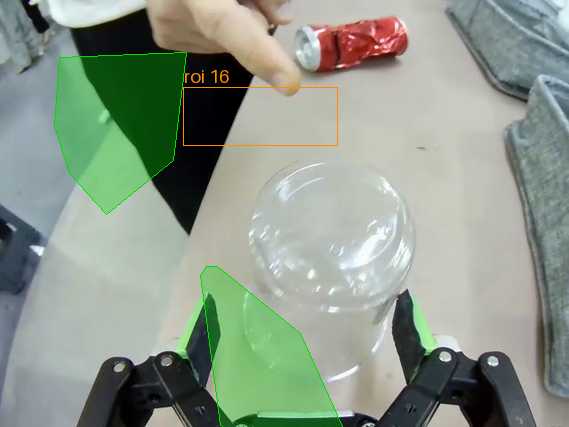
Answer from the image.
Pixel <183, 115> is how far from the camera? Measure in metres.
0.467 metres.
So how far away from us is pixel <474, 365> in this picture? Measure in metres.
0.086 metres.
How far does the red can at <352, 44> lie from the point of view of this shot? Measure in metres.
0.305 metres.
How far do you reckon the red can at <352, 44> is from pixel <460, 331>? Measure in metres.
0.292 metres.
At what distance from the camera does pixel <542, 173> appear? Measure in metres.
0.208 metres.
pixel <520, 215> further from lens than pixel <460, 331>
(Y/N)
Y.
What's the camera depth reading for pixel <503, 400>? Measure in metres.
0.065 metres.
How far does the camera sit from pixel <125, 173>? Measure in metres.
1.456 metres.
